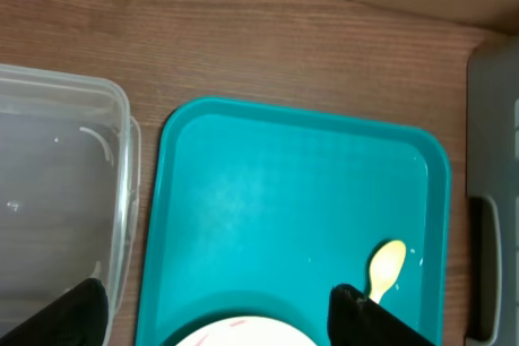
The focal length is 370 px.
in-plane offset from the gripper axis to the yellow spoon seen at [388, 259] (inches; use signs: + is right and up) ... (+7, -7)
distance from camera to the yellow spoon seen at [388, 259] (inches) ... 14
